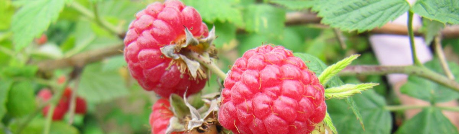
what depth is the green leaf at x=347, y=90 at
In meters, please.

About 0.092 meters from the camera.

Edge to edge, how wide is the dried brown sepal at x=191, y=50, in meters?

Looks like 0.012 meters.

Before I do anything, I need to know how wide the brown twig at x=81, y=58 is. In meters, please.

0.004 meters wide.

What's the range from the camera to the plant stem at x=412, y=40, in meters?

It's 0.112 meters away.

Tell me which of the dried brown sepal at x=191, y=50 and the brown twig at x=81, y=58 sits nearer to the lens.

The dried brown sepal sits closer.

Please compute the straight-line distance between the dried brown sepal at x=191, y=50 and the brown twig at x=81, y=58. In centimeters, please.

Around 8.0 centimeters.

